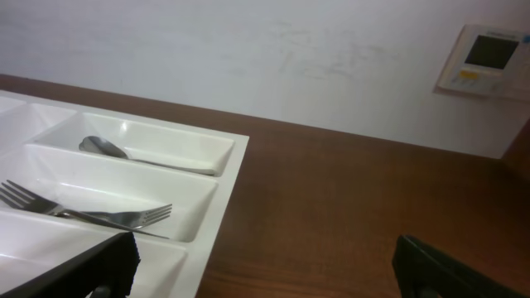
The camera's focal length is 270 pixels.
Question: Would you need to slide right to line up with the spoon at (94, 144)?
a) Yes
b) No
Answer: b) No

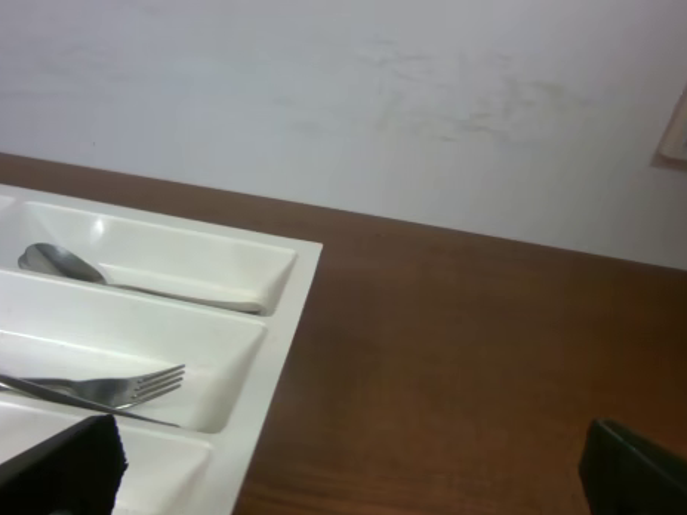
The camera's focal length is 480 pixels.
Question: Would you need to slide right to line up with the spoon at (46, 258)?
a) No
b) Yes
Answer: a) No

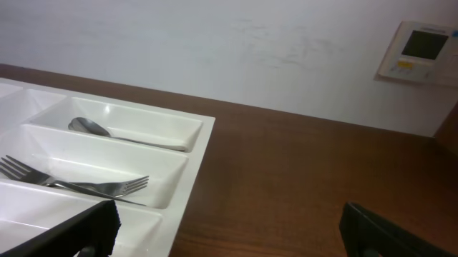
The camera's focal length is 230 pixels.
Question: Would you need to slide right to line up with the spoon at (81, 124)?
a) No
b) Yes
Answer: a) No

